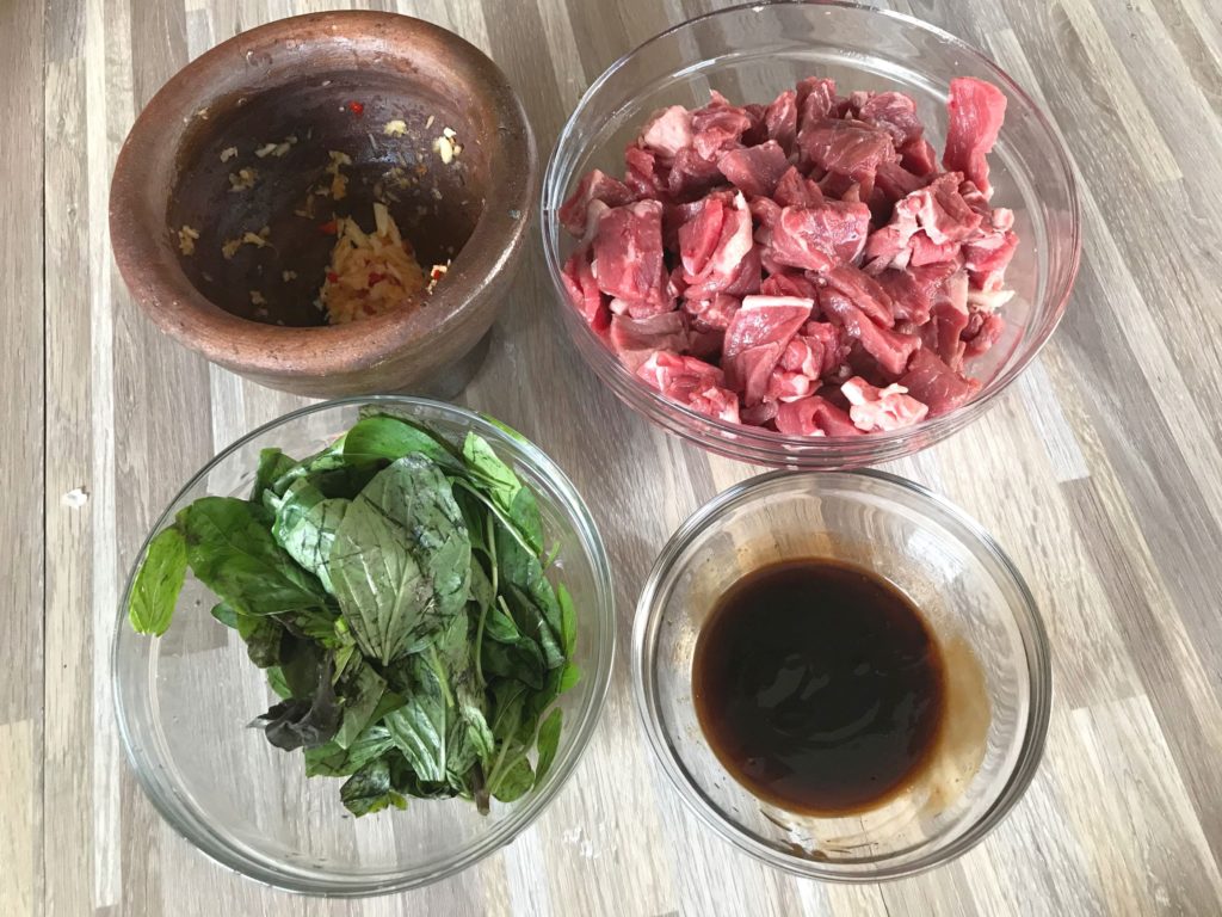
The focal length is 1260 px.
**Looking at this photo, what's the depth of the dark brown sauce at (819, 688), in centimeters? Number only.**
45.5

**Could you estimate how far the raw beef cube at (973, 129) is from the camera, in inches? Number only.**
18.7

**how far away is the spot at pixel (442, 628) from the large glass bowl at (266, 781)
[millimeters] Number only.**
101

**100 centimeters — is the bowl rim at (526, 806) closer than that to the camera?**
yes

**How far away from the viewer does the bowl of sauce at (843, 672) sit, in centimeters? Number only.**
45.7

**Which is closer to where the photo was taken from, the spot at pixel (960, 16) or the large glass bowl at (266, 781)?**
large glass bowl at (266, 781)

